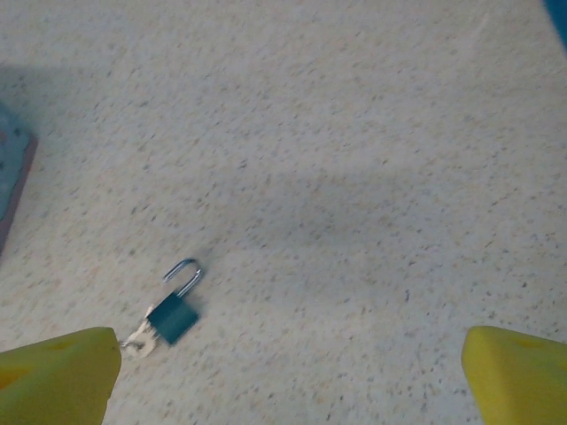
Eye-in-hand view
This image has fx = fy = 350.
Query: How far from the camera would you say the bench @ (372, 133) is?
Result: 11 in or so.
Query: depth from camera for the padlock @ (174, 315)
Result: The depth is 8 in.
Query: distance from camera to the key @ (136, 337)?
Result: It's 9 in away.
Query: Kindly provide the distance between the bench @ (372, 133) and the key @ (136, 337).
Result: I get 9 in.
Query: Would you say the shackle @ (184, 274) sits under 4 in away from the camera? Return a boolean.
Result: false
